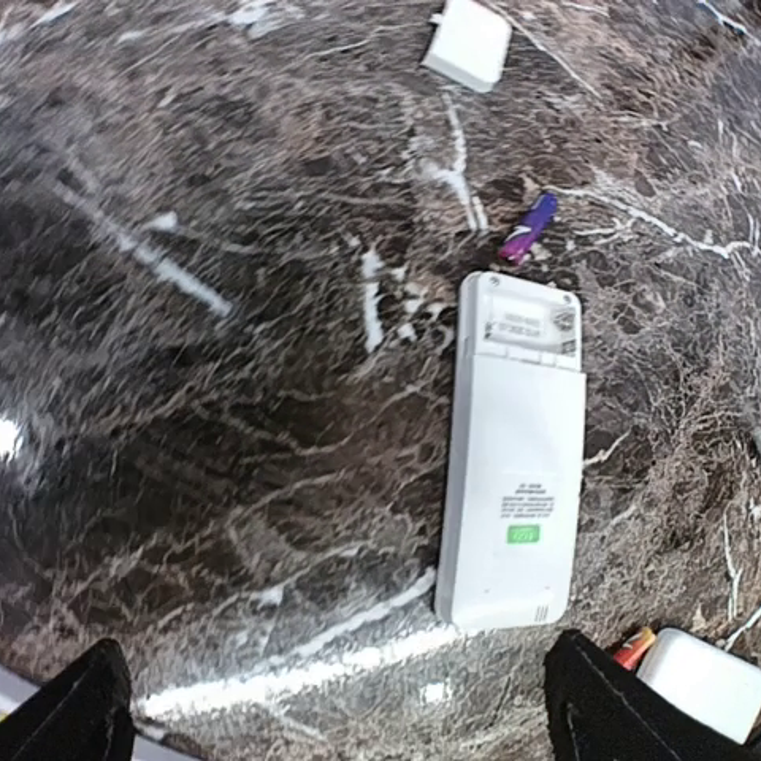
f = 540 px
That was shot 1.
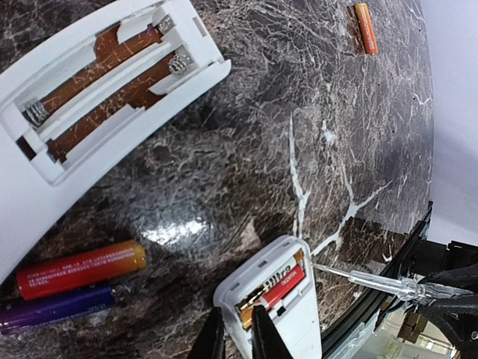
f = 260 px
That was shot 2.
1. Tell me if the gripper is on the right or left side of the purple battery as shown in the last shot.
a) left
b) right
b
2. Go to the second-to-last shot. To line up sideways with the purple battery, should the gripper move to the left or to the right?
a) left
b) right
b
